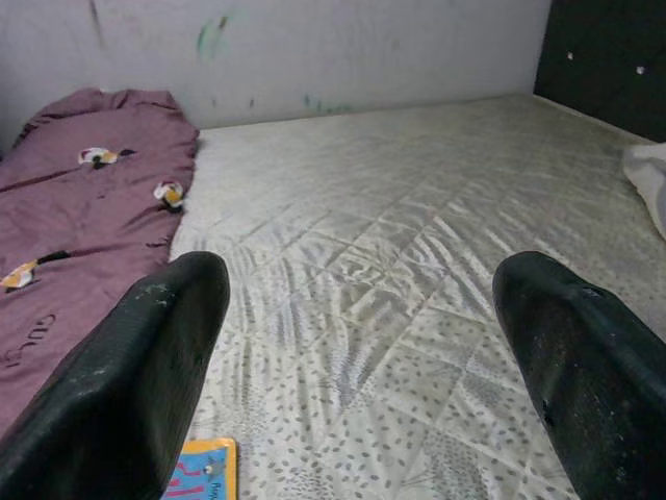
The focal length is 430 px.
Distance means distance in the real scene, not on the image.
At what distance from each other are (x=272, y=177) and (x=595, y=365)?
974 mm

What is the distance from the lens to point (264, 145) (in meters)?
1.18

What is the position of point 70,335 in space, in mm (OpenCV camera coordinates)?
(-351, 113, 560)

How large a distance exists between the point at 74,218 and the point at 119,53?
1.995 ft

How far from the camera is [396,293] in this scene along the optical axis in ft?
2.12

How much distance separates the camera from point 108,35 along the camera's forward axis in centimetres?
115.7

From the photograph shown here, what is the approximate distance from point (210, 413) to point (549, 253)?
23.01 inches

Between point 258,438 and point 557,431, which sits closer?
point 557,431

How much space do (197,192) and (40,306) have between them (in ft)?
1.37

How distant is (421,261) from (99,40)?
3.564ft

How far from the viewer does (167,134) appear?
3.675 feet

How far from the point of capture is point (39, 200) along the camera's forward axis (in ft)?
2.93

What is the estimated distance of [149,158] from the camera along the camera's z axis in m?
1.04

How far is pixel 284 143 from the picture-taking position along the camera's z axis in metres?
1.19

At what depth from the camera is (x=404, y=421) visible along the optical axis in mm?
469

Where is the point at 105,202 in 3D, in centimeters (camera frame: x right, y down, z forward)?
(-47.0, -9.7, 86.6)

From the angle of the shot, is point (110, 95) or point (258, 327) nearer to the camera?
point (258, 327)

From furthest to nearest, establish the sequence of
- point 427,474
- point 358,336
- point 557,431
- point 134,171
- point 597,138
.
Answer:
point 597,138, point 134,171, point 358,336, point 427,474, point 557,431

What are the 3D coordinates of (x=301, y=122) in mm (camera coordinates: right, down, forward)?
(-107, -401, 1334)

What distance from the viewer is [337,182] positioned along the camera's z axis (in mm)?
968

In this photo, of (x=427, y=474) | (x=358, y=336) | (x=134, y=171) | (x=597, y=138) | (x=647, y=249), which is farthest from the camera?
(x=597, y=138)

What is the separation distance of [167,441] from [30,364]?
58.2cm
